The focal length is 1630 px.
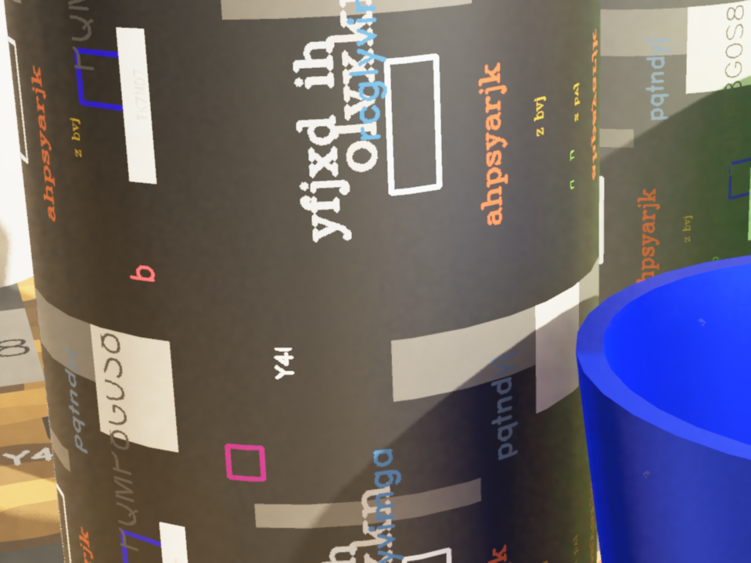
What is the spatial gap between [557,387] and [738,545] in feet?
0.165

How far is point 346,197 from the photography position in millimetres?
181

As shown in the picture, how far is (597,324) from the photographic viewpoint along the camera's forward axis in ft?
0.617

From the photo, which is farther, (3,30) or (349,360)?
(3,30)

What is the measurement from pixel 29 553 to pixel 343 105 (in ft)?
0.637

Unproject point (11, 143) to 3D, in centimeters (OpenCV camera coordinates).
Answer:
(-11.1, -4.2, 49.9)

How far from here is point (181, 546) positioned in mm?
198

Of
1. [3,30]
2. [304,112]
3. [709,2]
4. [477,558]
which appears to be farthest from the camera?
[3,30]

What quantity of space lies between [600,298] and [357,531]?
229 millimetres

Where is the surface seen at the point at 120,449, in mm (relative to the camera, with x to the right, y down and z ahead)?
(-31, 20, 199)

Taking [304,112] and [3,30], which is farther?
[3,30]

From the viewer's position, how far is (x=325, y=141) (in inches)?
7.04

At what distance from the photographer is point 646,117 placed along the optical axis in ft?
1.303

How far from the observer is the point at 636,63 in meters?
0.393

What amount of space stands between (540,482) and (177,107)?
0.066 m

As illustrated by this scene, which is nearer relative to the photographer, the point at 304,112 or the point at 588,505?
the point at 304,112

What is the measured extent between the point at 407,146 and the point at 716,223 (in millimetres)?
243

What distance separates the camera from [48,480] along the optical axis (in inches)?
14.81

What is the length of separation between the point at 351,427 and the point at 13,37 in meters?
0.063

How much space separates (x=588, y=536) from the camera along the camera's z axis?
0.220m

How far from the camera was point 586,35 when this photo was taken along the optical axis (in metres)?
0.197

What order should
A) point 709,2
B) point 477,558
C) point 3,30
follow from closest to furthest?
point 477,558 < point 709,2 < point 3,30

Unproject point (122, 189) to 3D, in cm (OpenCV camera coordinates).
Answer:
(-2.9, -1.0, 18.6)
